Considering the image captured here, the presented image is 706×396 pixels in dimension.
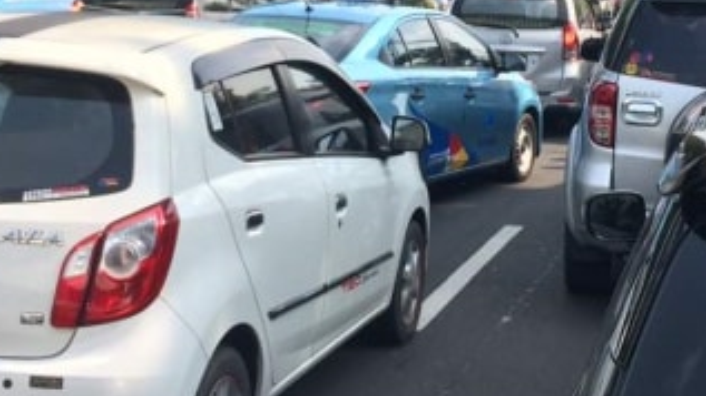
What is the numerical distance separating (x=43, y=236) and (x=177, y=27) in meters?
1.33

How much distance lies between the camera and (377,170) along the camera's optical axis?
20.2 ft

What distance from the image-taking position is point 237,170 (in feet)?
15.4

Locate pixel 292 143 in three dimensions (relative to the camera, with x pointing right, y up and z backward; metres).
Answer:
(-0.24, 0.22, -5.31)

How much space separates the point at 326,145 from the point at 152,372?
181 cm

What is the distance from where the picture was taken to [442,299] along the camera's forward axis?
7.69 meters

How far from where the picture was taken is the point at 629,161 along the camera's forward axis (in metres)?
7.11

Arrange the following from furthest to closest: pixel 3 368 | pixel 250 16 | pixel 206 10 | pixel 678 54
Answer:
pixel 206 10 > pixel 250 16 > pixel 678 54 > pixel 3 368

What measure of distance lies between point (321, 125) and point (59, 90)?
1.57 m

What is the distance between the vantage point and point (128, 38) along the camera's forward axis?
470cm

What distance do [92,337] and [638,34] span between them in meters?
4.05

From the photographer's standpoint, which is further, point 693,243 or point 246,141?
point 246,141

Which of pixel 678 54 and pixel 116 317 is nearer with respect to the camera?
pixel 116 317

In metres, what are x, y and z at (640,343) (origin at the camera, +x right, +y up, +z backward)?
(0.47, -0.24, -2.17)

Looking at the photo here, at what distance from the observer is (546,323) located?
23.4 ft

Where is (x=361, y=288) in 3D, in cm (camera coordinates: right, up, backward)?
(4, -39, -589)

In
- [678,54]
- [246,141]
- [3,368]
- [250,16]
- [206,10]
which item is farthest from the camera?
[206,10]

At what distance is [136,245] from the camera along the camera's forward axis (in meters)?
4.10

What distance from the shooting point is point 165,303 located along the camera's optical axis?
4.16m

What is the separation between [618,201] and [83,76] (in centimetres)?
174

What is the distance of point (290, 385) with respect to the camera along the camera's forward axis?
546cm

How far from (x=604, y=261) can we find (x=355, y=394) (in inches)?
85.6

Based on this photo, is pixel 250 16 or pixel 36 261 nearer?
pixel 36 261
